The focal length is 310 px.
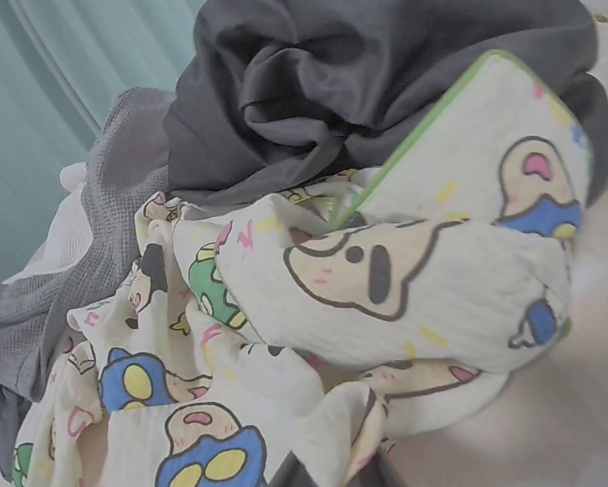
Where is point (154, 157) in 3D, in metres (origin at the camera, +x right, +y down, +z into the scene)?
(-0.114, -0.066, 0.223)

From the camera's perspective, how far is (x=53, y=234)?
0.281 meters

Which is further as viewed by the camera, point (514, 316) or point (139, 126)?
point (139, 126)

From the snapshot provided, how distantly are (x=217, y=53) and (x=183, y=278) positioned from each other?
0.102m

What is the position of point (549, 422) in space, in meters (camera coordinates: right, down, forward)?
(0.079, 0.058, 0.073)

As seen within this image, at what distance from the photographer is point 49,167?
46.02 inches

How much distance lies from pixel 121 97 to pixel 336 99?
0.655 ft

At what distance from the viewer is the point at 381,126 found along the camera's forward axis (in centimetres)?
12.0

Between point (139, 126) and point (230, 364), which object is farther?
point (139, 126)

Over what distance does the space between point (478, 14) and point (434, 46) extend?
2.3 centimetres

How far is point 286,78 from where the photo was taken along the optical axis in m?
0.129

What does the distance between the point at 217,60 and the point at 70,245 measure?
0.221 meters

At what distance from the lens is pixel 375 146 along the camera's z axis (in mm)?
128

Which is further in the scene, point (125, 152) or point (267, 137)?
point (125, 152)

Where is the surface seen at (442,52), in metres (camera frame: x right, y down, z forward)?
(0.051, -0.073, 0.101)

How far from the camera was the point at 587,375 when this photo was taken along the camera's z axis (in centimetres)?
7.6

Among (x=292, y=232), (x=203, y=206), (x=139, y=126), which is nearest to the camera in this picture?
(x=292, y=232)

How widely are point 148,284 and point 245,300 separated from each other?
0.066 meters

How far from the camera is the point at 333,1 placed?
0.101 metres

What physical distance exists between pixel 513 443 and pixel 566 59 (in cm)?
13.9

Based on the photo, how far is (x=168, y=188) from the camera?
0.708 ft

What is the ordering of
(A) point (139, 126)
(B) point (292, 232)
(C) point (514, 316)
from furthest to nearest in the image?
(A) point (139, 126)
(B) point (292, 232)
(C) point (514, 316)

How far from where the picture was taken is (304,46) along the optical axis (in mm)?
116
